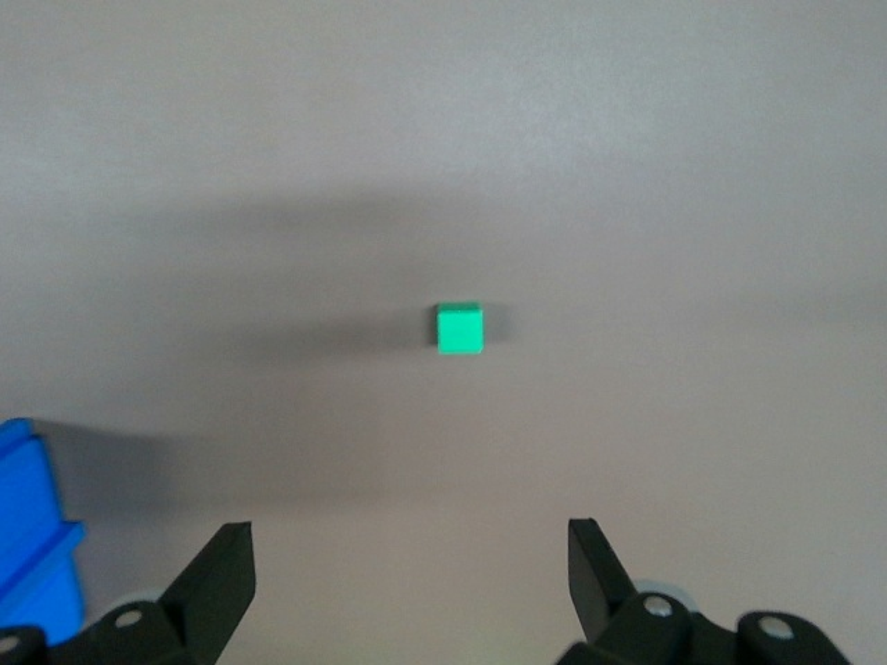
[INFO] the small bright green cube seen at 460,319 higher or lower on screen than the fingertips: higher
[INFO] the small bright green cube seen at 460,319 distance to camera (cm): 45.3
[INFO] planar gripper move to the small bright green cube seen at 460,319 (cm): right: 2.5; up: 3.9
